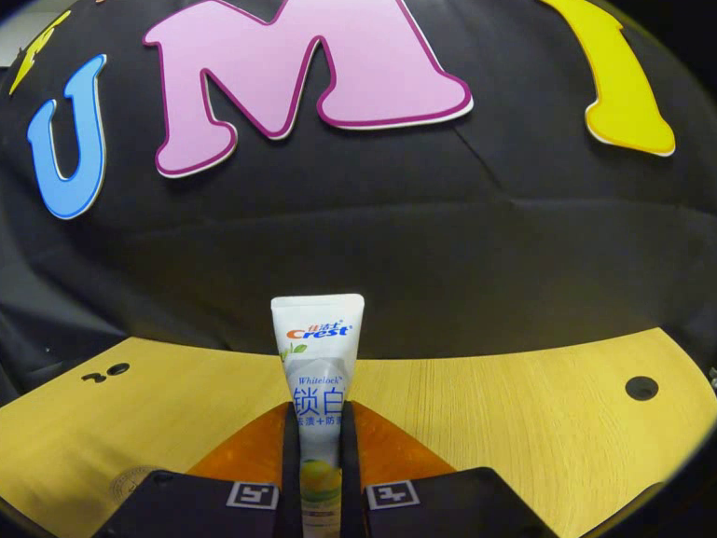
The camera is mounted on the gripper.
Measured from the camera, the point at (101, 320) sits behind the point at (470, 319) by 8.6 inches.
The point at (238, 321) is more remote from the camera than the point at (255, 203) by 4.7 inches.
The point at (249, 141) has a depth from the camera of 10.9 inches.
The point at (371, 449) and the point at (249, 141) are 12.5 inches apart.
